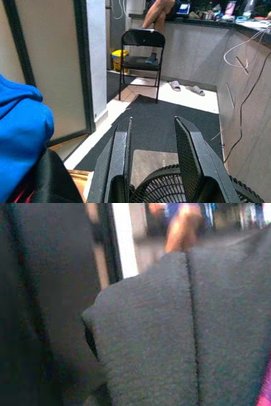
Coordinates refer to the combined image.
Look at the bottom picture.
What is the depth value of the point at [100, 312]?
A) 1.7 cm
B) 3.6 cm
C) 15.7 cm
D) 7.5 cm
D) 7.5 cm
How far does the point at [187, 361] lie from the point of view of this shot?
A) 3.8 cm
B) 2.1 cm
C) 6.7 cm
C) 6.7 cm
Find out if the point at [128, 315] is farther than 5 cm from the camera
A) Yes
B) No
A) Yes
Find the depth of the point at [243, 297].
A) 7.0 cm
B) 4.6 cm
A) 7.0 cm
